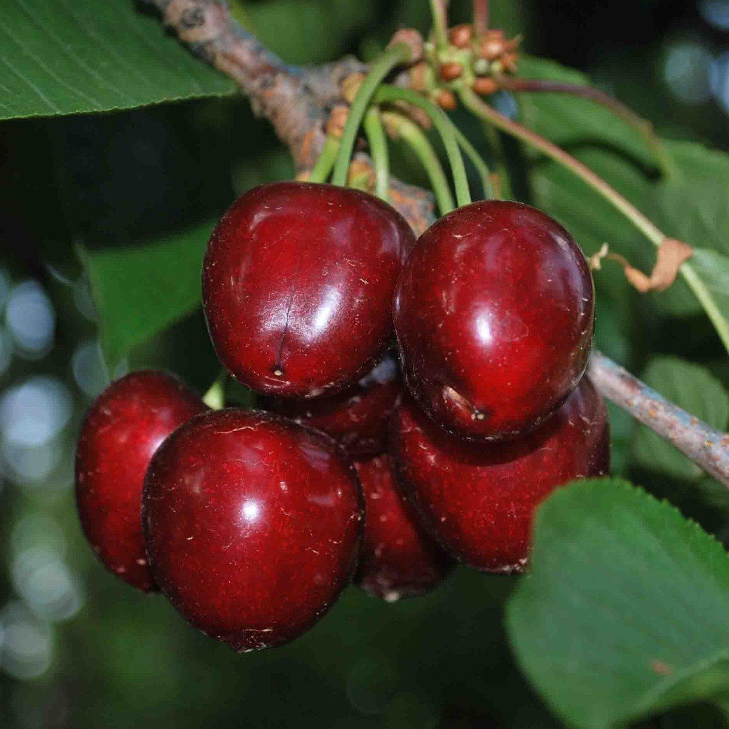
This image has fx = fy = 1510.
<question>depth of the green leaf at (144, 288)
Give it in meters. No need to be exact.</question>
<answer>0.20 meters</answer>
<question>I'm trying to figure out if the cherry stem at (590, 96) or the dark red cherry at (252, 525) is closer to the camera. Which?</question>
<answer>The dark red cherry</answer>
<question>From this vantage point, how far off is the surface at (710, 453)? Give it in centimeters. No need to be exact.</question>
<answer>15 centimeters</answer>
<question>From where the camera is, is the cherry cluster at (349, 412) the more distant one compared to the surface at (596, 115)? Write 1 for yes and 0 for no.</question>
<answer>0</answer>
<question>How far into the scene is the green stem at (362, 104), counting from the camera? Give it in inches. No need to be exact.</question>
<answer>6 inches</answer>
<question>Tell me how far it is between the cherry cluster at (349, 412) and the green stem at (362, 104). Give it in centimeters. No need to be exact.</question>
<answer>3 centimeters</answer>
